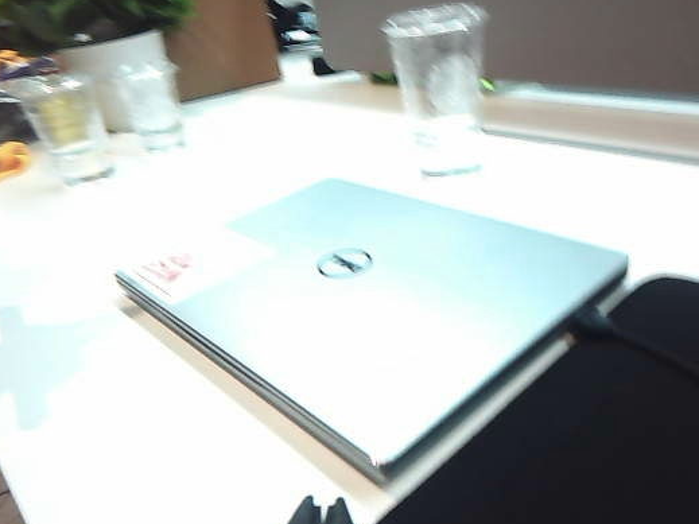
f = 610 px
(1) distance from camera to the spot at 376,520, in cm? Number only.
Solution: 26.9
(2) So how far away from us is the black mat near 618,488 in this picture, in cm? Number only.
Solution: 25.3
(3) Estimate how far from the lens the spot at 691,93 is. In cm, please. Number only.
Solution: 64.0
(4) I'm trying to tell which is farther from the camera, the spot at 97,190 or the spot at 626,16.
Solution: spot at 97,190
